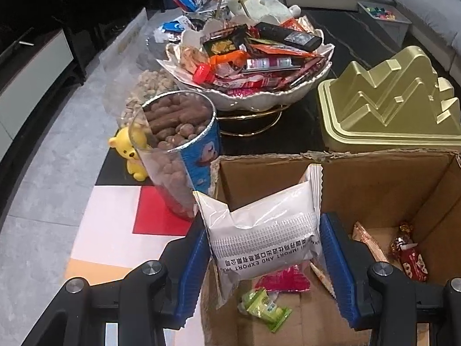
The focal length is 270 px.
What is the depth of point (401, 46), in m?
1.490
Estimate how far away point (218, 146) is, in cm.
28.9
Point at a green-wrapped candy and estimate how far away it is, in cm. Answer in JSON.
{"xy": [265, 307], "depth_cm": 24.5}
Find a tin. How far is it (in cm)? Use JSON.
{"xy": [391, 104], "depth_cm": 28.9}
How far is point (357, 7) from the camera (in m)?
1.557
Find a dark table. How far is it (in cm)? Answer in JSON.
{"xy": [358, 34], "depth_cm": 73.2}
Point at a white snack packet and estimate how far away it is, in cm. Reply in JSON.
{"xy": [265, 237], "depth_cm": 9.6}
